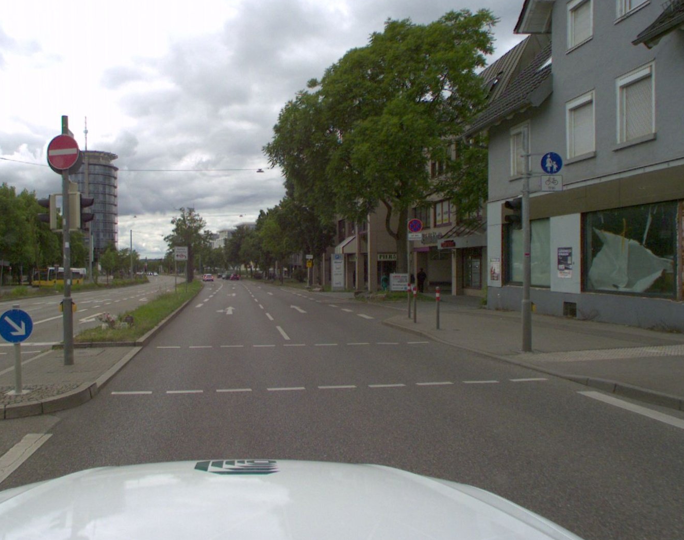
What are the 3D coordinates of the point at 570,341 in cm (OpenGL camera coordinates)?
(429, -139, -1118)

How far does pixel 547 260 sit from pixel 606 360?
27.2ft

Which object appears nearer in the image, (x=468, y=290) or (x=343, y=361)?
(x=343, y=361)

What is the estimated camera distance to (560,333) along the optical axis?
1222 cm

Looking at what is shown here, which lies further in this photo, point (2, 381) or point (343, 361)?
point (343, 361)

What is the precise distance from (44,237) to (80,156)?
75.5m

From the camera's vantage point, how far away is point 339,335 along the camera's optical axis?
12.8 meters

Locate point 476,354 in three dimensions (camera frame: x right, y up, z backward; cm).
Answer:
(229, -153, -995)

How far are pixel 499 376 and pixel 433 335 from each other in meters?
4.66

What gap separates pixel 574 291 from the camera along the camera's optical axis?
50.7 ft

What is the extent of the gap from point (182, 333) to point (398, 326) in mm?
5943

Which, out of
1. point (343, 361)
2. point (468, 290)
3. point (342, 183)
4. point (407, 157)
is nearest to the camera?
point (343, 361)

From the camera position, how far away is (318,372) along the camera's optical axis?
7.77m

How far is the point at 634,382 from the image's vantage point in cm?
703

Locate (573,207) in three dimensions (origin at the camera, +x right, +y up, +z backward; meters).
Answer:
(5.97, 1.67, -15.40)

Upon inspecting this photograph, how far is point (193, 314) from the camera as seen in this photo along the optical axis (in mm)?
19929

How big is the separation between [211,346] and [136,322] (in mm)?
4280

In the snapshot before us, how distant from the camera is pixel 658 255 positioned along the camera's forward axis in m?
13.1

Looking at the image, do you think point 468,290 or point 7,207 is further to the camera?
point 7,207

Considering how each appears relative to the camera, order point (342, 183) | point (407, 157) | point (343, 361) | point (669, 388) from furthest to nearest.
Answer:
1. point (342, 183)
2. point (407, 157)
3. point (343, 361)
4. point (669, 388)

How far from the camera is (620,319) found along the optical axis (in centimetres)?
1389

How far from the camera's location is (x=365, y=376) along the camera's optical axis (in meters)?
7.74

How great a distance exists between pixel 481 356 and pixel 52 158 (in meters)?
8.32
